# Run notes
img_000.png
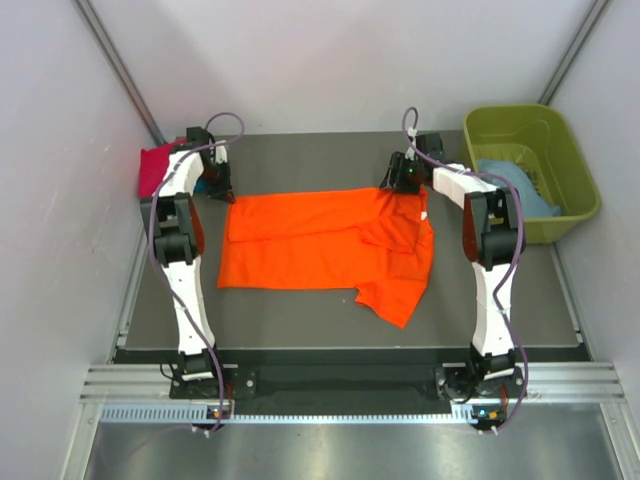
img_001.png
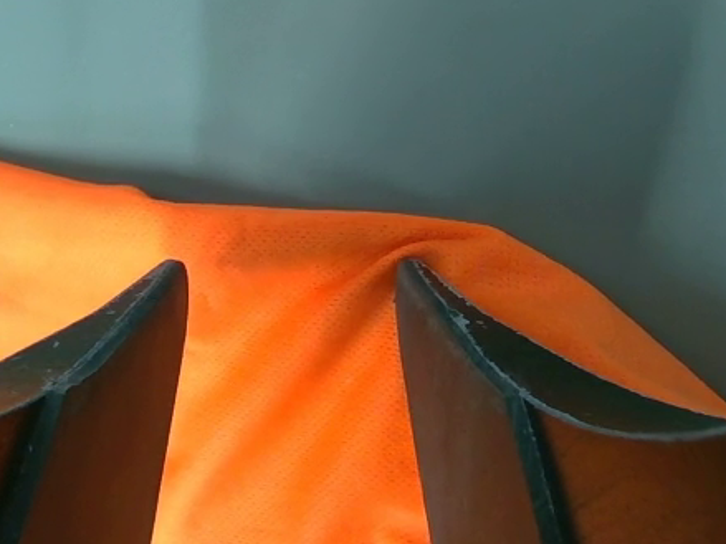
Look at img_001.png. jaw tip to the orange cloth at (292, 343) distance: 20 mm.
